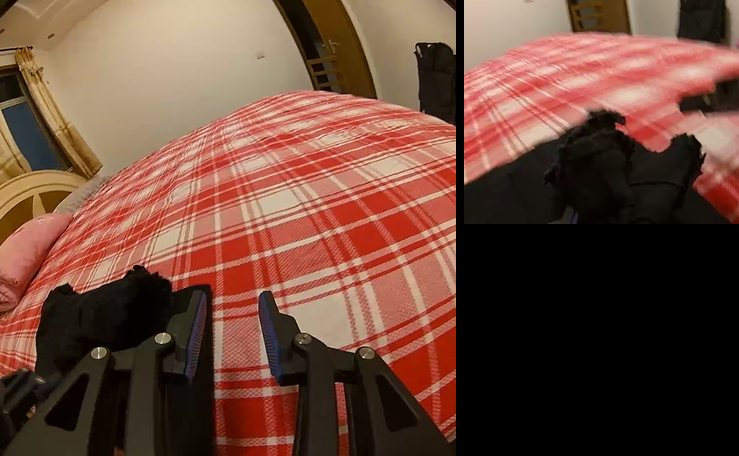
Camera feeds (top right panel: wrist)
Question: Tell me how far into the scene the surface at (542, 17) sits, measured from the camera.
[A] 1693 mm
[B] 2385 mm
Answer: [B] 2385 mm

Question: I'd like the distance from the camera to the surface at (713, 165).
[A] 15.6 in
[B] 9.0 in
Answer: [B] 9.0 in

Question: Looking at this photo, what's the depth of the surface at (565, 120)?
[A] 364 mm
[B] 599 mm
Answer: [A] 364 mm

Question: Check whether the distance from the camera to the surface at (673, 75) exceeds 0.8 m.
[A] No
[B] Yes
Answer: [A] No

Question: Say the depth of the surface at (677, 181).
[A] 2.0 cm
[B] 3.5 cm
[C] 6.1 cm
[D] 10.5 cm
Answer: [D] 10.5 cm

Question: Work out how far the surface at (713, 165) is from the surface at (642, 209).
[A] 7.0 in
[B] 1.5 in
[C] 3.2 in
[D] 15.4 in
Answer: [A] 7.0 in

